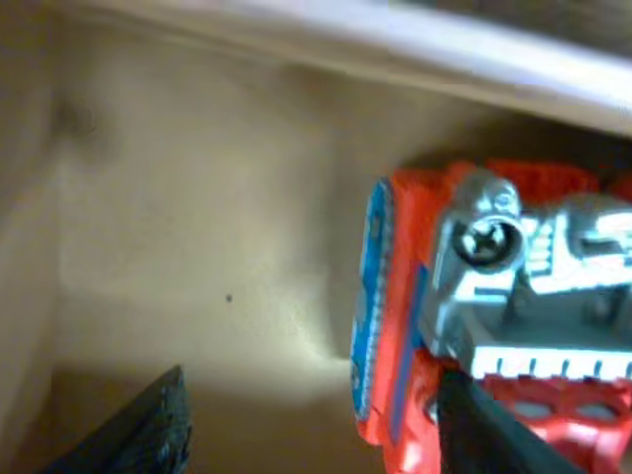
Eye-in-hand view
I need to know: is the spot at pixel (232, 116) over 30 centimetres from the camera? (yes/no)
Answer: no
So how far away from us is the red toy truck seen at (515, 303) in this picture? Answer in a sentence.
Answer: The red toy truck seen at (515, 303) sits 11 centimetres from the camera.
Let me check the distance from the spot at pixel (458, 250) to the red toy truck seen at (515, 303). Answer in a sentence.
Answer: Measured point to point, the spot at pixel (458, 250) and the red toy truck seen at (515, 303) are 2 centimetres apart.
